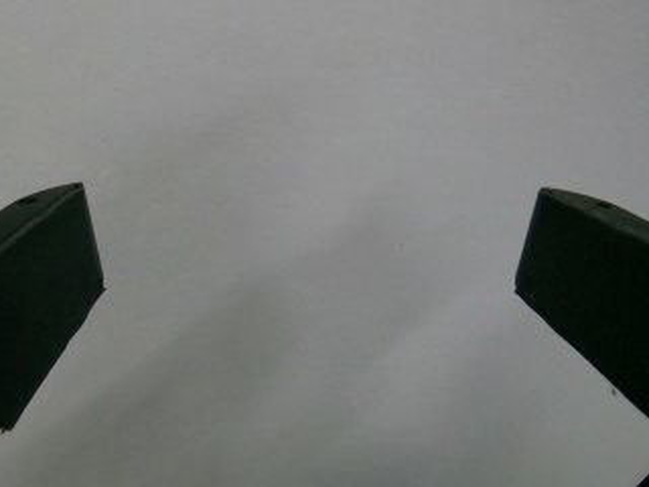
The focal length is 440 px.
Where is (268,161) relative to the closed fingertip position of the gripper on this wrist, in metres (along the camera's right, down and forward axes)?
(-0.017, -0.027, 0.063)

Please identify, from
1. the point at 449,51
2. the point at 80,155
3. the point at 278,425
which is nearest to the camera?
the point at 278,425

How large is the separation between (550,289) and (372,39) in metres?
0.15

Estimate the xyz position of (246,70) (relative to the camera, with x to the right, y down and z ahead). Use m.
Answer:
(-0.034, -0.074, 0.185)

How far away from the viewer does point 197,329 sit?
0.14 m

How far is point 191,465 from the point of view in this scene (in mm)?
129

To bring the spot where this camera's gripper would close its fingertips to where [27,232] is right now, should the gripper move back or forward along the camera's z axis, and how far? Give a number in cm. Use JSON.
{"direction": "back", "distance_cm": 4.2}

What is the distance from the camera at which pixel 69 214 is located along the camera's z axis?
7.7cm

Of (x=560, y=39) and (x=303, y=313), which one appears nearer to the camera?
(x=303, y=313)

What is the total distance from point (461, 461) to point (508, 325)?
0.05m

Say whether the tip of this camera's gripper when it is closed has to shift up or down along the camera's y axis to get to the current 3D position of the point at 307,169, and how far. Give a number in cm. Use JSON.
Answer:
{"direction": "up", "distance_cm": 2.4}

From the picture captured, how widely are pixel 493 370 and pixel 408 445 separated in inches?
1.53

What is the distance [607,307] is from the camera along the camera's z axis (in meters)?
0.07

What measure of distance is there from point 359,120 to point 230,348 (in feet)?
0.34

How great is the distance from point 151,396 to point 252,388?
0.105ft

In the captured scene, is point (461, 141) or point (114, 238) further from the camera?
point (461, 141)

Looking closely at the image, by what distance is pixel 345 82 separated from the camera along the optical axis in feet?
0.62

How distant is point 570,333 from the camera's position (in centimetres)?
8.4

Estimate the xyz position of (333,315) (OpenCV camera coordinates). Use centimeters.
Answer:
(0.3, 2.5, 15.2)

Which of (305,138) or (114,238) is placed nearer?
(114,238)

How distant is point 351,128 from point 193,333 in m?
0.10

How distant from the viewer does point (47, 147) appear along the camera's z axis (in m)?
0.16

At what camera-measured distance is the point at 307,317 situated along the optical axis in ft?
0.49

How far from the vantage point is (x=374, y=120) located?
184 millimetres

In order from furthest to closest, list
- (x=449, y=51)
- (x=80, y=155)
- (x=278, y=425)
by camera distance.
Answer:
(x=449, y=51) → (x=80, y=155) → (x=278, y=425)

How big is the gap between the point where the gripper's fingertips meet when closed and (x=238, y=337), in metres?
0.06

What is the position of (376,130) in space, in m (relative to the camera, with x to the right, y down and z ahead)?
(0.021, -0.046, 0.182)
